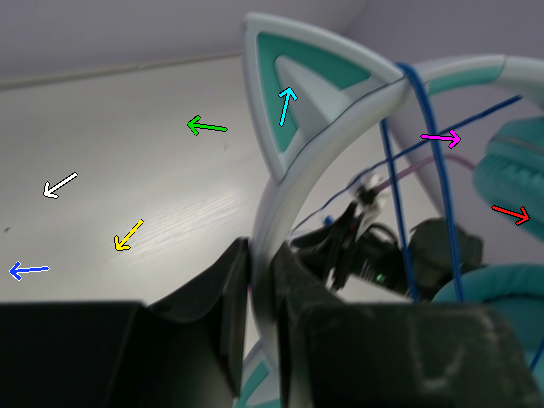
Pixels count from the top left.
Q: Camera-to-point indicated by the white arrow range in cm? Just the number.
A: 47.9
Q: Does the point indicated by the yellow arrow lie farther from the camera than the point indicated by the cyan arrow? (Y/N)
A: Y
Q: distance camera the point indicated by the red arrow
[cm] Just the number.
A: 12.9
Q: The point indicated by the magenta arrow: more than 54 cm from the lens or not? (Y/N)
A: Y
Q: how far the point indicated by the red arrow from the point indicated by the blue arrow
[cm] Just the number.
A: 54.4
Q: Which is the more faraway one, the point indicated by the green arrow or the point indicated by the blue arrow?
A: point indicated by the green arrow
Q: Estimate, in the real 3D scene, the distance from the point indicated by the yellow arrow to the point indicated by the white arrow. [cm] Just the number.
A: 12.7
